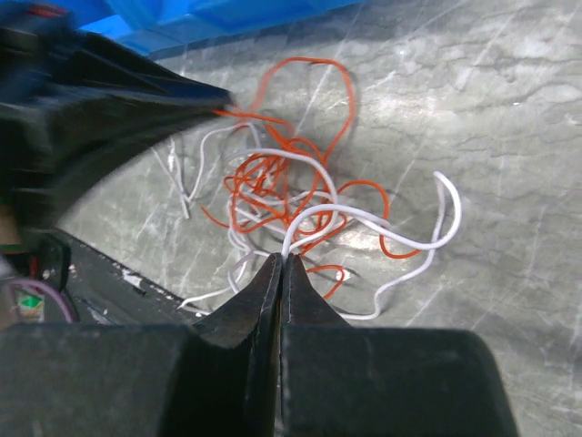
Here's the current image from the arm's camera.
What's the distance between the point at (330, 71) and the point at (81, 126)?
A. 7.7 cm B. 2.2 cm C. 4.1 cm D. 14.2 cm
D

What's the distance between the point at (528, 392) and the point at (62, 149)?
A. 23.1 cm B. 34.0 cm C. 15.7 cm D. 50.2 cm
A

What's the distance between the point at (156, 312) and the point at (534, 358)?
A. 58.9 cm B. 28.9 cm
B

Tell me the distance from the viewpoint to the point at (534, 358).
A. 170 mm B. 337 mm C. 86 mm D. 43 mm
A

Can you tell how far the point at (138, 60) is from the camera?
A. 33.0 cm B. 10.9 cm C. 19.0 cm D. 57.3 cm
C

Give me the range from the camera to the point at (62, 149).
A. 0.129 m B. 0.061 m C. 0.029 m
A

